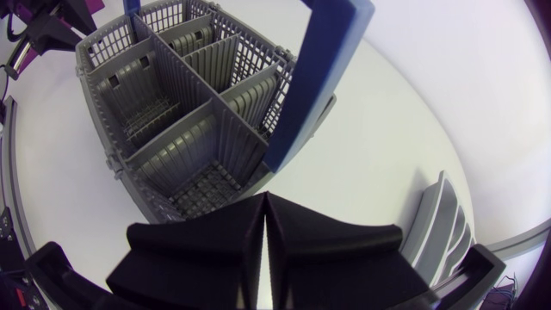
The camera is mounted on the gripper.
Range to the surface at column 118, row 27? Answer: Roughly 14.2 cm.
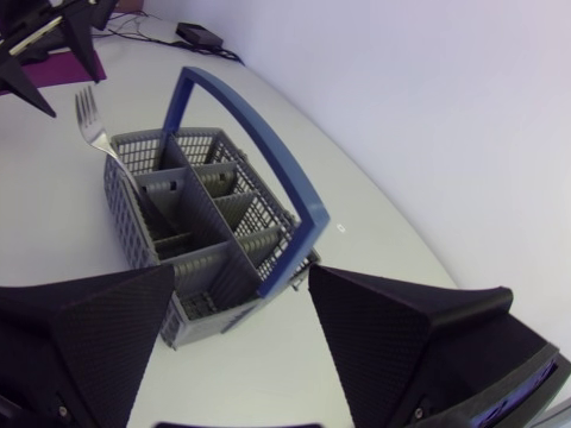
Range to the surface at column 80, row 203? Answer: Roughly 29.1 cm.
